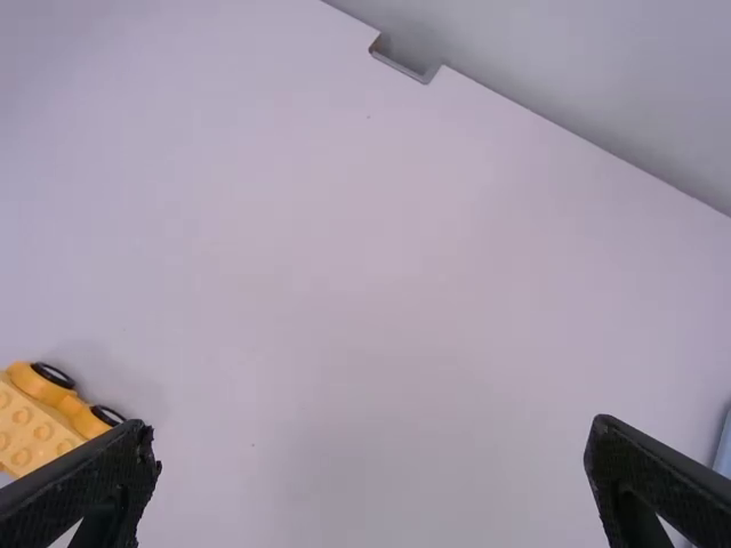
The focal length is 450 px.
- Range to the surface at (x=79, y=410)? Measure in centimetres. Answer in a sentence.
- From where the picture was taken, the surface at (x=79, y=410) is about 27 centimeters away.
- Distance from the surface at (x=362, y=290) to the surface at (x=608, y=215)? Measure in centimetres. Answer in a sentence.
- The distance from the surface at (x=608, y=215) to the surface at (x=362, y=290) is 22 centimeters.
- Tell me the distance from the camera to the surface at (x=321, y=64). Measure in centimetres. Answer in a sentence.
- Along the camera's viewing axis, the surface at (x=321, y=64) is 40 centimeters out.
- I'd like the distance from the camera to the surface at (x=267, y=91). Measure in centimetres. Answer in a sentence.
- In camera coordinates, the surface at (x=267, y=91) has a depth of 39 centimeters.
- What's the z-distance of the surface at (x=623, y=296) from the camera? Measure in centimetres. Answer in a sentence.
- The camera is separated from the surface at (x=623, y=296) by 36 centimeters.
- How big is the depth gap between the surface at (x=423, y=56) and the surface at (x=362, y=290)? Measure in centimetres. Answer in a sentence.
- The front-to-back separation from the surface at (x=362, y=290) back to the surface at (x=423, y=56) is 10 centimeters.
